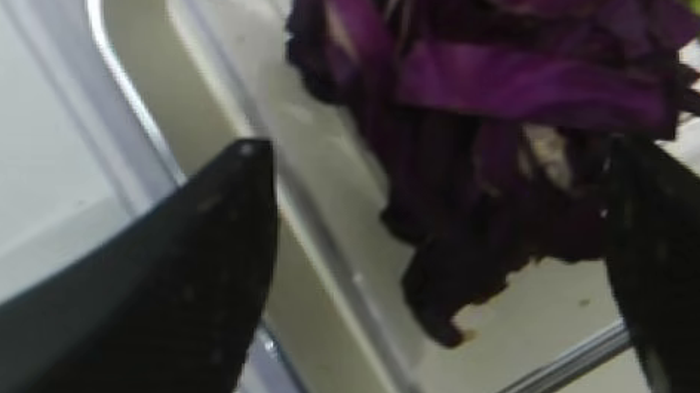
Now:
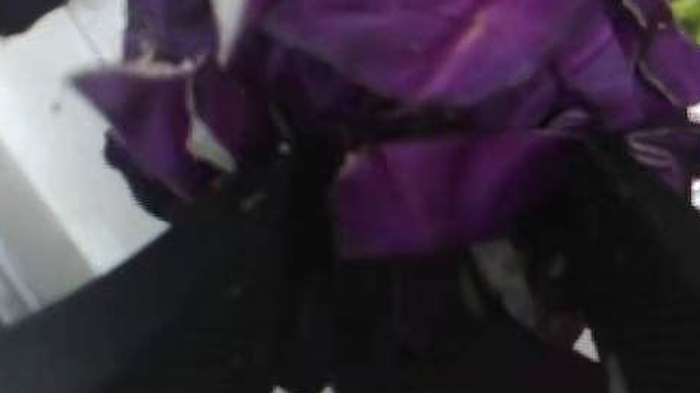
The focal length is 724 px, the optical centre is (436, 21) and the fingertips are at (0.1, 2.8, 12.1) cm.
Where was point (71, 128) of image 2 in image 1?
[251, 50]
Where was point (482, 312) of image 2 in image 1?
[532, 176]
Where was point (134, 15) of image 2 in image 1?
out of view
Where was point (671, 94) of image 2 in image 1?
[664, 38]
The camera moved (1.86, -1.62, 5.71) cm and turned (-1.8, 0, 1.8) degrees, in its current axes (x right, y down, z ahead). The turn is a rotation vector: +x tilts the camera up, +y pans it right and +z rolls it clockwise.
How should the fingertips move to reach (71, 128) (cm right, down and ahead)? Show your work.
Same point in image 1: (251, 50)
Lens distortion: small
Corrected for the turn = (251, 50) rotated by (1.8, 0, -1.8) degrees = (252, 33)
Disparity in x = 252 − 71 = 181 px
Pixels from centre = 252 − 436 = -184 px
Depth = (focal length × move right − pixels from centre × move ahead) ÷ disparity = (724 × 1.86 − (-184) × 5.71) ÷ 181 = (1346.64 − (-1050.64)) ÷ 181 = 2397.28 ÷ 181 = 13.2 cm
Right of the camera = (x − centre x) × depth ÷ focal length = (71 − 436) × 13.2 ÷ 724 = -6.7 cm
Down from the camera = (y − centre y) × depth ÷ focal length = (128 − 21) × 13.2 ÷ 724 = 2.0 cm
Offset = (right, down, depth) − fingertips = (-6.7, 2.0, 13.2) − (0.1, 2.8, 12.1) = (-6.8, -0.8, 1.1) cm
If I closed now, would that point be between the fingertips? no
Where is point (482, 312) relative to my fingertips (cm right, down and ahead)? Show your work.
Same point in image 1: (532, 176)
Lens distortion: small
Corrected for the turn = (532, 176) rotated by (1.8, 0, -1.8) degrees = (536, 149)
Disparity in y = 149 − 312 = -163 px
Pixels from centre = 149 − 21 = 128 px
Depth = (focal length × move down − pixels from centre × move ahead) ÷ disparity = (724 × (-1.62) − 128 × 5.71) ÷ (-163) = (-1172.88 − 730.88) ÷ (-163) = -1903.76 ÷ (-163) = 11.7 cm
Right of the camera = (x − centre x) × depth ÷ focal length = (482 − 436) × 11.7 ÷ 724 = 0.7 cm
Down from the camera = (y − centre y) × depth ÷ focal length = (312 − 21) × 11.7 ÷ 724 = 4.7 cm
Offset = (right, down, depth) − fingertips = (0.7, 4.7, 11.7) − (0.1, 2.8, 12.1) = (0.6, 1.9, -0.4) cm
If I closed now, would that point be between the fingertips? maybe
